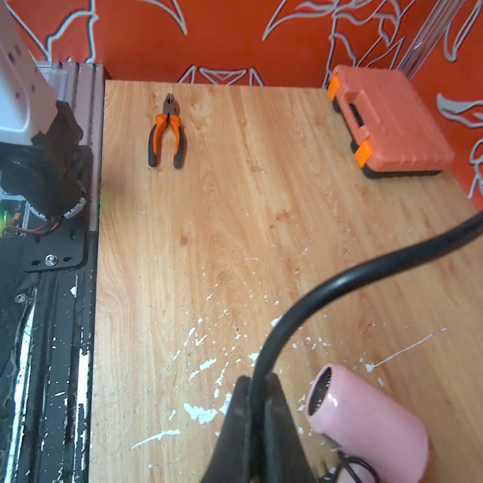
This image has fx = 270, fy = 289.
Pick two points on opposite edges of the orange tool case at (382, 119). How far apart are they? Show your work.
Real size ≈ 27.1 cm
Opposite edges: (352, 67), (415, 174)
Size in pixels = √((415 − 352)² + (174 − 67)²) = 124 px
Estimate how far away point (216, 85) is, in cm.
58.5
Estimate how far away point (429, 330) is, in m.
0.417
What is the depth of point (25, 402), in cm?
28.7
